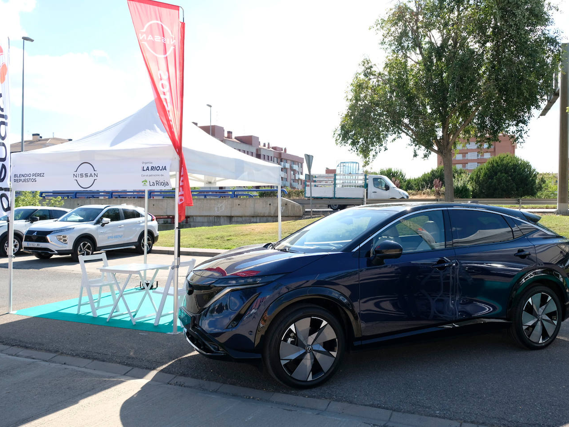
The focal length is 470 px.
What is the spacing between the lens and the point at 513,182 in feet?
150

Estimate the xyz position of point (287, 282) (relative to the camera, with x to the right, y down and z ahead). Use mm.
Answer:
(22, 572, 3891)

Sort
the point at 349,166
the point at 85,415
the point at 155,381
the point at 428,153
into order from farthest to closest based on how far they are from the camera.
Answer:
the point at 349,166 → the point at 428,153 → the point at 155,381 → the point at 85,415

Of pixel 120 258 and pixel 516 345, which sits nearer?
pixel 516 345

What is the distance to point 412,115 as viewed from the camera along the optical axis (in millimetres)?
17592

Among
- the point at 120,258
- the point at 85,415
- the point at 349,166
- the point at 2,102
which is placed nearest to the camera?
the point at 85,415

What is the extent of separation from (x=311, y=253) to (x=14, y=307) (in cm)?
550

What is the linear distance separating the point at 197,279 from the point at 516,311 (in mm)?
3201

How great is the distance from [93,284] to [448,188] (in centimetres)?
1454

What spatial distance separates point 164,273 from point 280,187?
389 centimetres

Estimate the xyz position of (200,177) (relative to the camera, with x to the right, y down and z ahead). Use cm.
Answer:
(-188, -80, 1060)

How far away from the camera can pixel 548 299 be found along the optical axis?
495cm

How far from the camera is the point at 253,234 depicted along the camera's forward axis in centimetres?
1835

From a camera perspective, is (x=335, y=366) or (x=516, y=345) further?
(x=516, y=345)

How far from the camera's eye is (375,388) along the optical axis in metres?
3.97

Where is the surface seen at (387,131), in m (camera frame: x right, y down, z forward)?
(4.05, -3.20, 18.49)

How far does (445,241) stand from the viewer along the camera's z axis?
4.61 metres

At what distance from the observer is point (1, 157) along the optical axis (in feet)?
23.5

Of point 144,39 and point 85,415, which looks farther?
point 144,39

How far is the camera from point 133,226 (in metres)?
15.2

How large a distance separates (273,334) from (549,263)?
10.3 feet

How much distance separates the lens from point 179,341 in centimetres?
540

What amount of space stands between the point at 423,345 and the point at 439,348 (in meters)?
0.19
